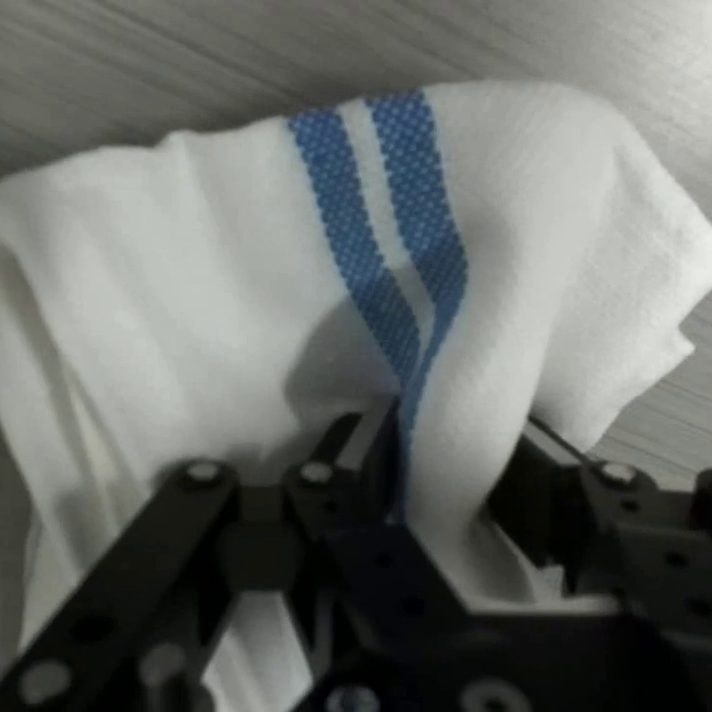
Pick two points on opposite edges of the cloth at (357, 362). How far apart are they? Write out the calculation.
Physical size ~ 14.6 cm
Edge pixels: (2, 427), (696, 302)
Size in the image = sqrt((696 - 2)**2 + (427 - 302)**2) = 705 px
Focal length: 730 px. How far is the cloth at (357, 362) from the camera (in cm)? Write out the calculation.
Distance from the camera = focal length * physical size / size in the image = 730 * 14.6 / 705 = 15.1 cm
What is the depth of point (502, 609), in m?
0.091
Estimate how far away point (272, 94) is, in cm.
14.3
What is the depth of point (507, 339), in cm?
13.5
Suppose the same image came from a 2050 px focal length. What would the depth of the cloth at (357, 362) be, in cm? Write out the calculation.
Distance from the camera = focal length * physical size / size in the image = 2050 * 14.6 / 705 = 42.5 cm
